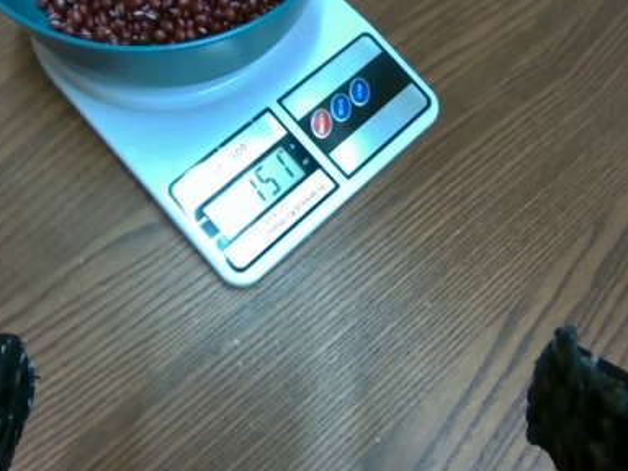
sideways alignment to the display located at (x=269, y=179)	left 1.2 centimetres
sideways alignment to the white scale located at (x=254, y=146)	left 1.9 centimetres
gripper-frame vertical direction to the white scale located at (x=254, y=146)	down
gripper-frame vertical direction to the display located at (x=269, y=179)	down
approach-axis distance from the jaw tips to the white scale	18.0 centimetres
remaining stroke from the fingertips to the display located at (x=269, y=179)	17.0 centimetres
